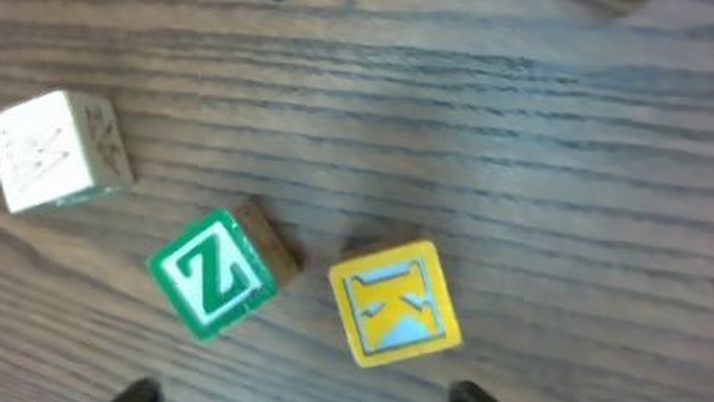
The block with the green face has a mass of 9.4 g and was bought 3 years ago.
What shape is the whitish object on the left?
It is shaped like a cube.
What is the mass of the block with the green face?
The block with the green face has a mass of 9.4 g.
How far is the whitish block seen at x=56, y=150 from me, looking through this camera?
0.156 metres
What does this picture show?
It shows a white block, a green-faced block and a yellow-faced block lying on a wood-grain surface.
